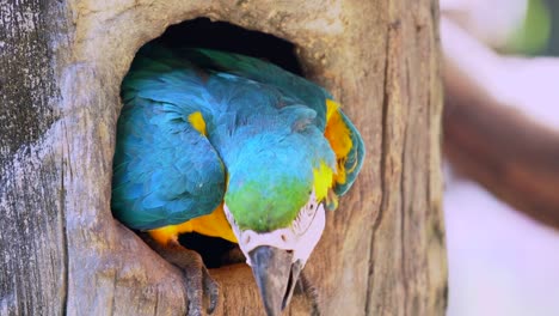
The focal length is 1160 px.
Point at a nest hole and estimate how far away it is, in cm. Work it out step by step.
Position in the image: (233, 44)
Endpoints: (214, 267), (231, 25)
Span in the image = √((231 − 214)² + (267 − 25)²) = 243 px
Actual span ≈ 22.0 cm
Distance from the camera = focal length × actual span / span in the image = 1160 × 22.0 / 243 = 105.0 cm
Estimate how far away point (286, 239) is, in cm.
79.3
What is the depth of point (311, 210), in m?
0.81
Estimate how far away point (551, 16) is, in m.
1.15
